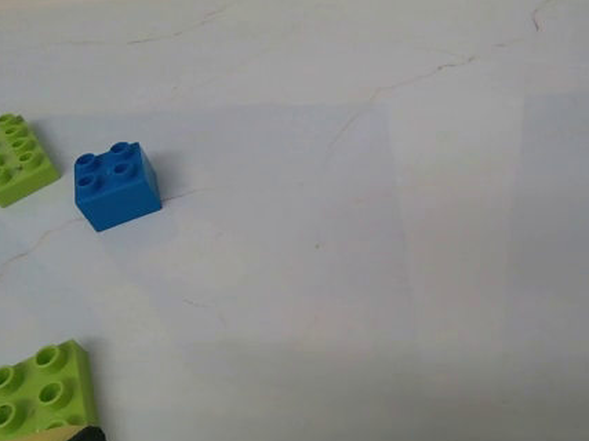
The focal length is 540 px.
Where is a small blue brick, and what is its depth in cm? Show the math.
Position in the image: (116, 186)
Endpoints: (75, 198), (153, 170)
Span in the image = √((153 − 75)² + (198 − 170)²) = 83 px
Real span ≈ 3.5 cm
Depth = focal length × real span ÷ span in the image = 540 × 3.5 ÷ 83 = 22.8 cm
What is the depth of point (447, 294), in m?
0.197
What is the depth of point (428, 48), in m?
0.305
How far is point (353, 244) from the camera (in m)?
0.220
